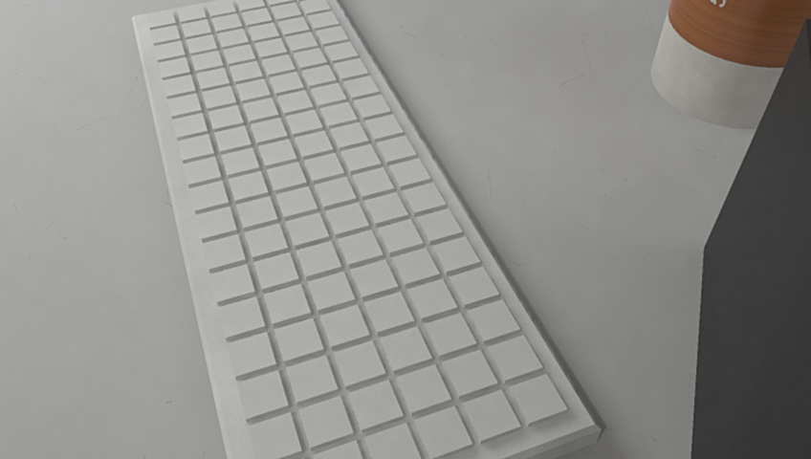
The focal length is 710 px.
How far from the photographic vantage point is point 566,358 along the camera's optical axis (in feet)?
0.970

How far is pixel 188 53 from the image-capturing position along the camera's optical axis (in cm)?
42.8

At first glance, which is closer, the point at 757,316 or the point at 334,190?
the point at 757,316

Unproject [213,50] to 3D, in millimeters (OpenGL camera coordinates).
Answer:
(-114, 107, -426)

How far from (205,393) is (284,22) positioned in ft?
0.826

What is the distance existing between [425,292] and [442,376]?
0.039 metres

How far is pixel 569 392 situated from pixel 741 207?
99 mm

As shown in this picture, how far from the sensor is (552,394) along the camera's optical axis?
0.869 feet

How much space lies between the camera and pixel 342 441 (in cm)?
25.6

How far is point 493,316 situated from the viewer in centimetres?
28.9

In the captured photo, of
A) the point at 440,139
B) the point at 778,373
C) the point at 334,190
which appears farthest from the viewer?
the point at 440,139

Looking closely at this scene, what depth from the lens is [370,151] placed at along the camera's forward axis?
0.360 metres

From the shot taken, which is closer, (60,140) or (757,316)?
(757,316)

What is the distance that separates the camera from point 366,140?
366mm

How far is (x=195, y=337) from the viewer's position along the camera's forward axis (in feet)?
0.998

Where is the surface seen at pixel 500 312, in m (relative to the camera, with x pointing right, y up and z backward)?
(0.039, -0.034, -0.291)

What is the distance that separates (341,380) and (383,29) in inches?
10.79
